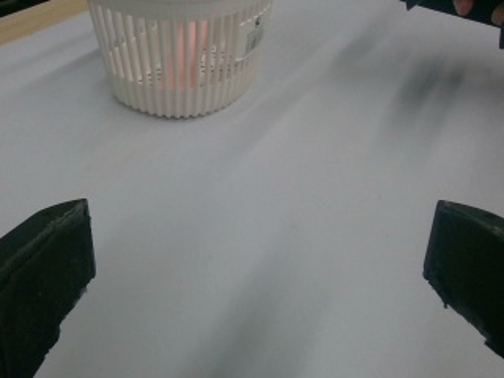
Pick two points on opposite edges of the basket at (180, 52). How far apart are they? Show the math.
True size ~ 12.1 cm
Edge pixels: (104, 59), (257, 59)
Size in the image = 257 - 104 = 153 px
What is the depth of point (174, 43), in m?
0.228
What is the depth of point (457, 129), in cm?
31.1
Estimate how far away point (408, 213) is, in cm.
24.4
